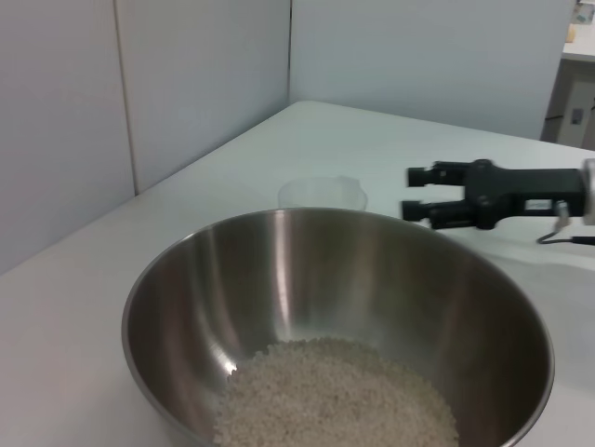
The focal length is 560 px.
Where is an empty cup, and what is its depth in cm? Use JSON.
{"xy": [323, 195], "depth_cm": 61.1}
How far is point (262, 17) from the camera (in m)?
0.756
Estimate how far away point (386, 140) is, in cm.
75.8
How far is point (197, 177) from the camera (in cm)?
63.8
